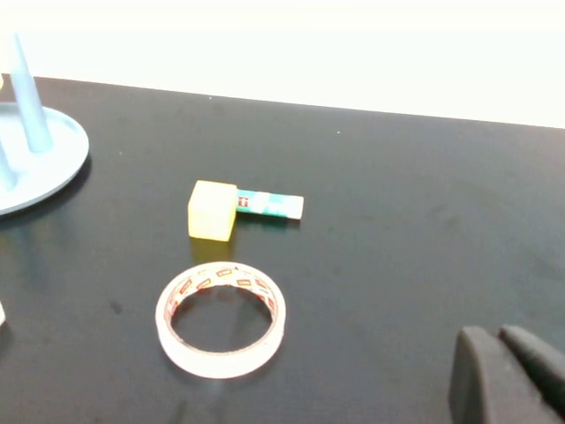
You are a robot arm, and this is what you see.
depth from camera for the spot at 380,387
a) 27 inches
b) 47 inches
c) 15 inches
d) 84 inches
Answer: c)
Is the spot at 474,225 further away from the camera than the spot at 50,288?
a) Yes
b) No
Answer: a)
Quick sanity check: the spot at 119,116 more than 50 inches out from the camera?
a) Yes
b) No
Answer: b)
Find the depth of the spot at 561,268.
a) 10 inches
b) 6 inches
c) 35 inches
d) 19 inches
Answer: d)
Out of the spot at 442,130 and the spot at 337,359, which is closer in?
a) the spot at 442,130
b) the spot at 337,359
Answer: b)
